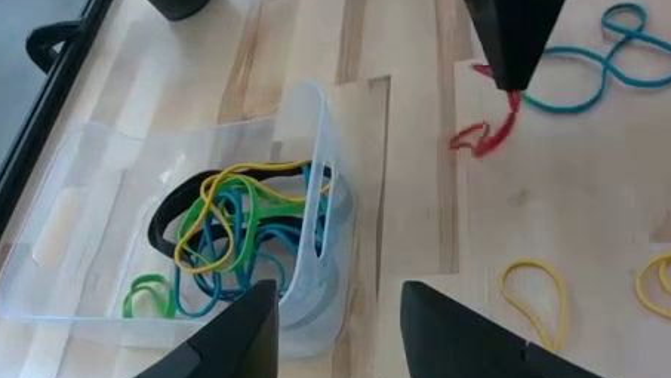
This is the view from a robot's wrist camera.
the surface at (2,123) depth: 225.5 cm.
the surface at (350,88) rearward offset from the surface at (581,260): 11.9 cm.
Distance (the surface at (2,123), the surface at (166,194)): 244.2 cm.
